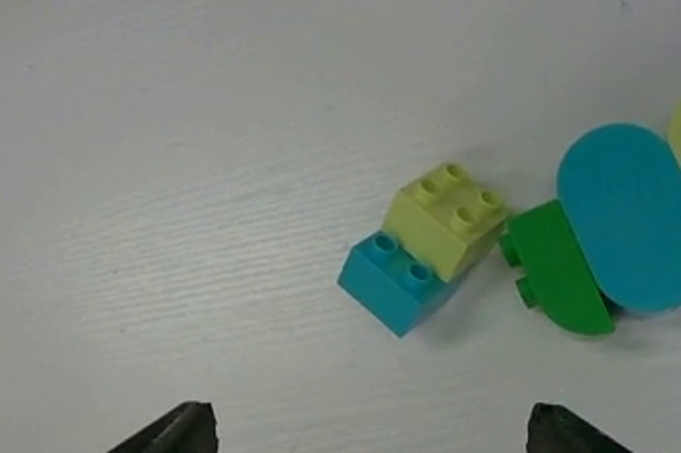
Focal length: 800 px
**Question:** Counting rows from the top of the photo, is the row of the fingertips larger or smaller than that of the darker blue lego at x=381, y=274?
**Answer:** larger

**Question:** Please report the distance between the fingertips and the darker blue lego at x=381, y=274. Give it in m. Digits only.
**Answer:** 0.125

